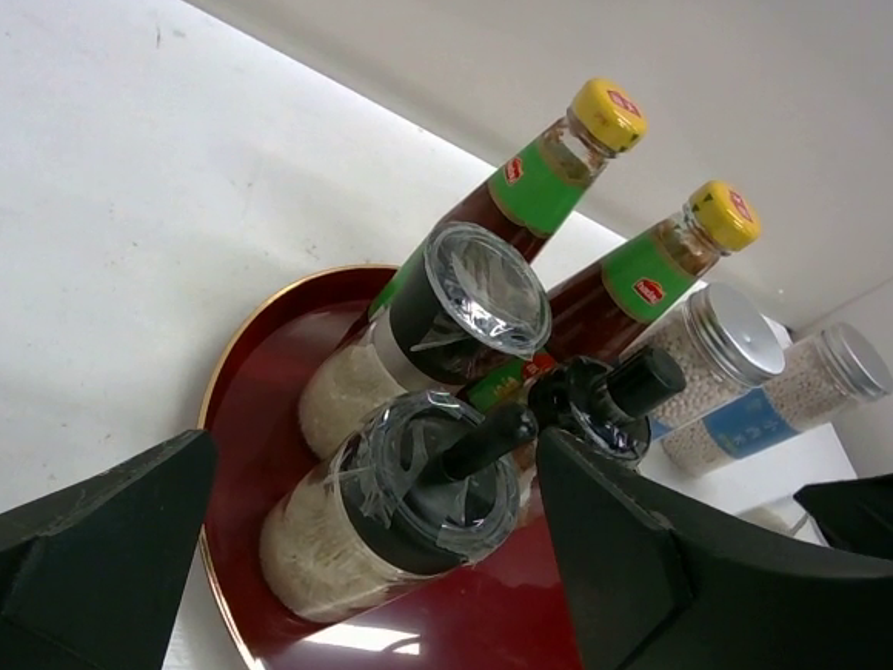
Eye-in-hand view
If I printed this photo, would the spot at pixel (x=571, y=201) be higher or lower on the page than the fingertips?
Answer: higher
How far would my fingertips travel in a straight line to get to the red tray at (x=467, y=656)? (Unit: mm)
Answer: 200
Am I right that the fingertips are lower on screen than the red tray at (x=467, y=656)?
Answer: no
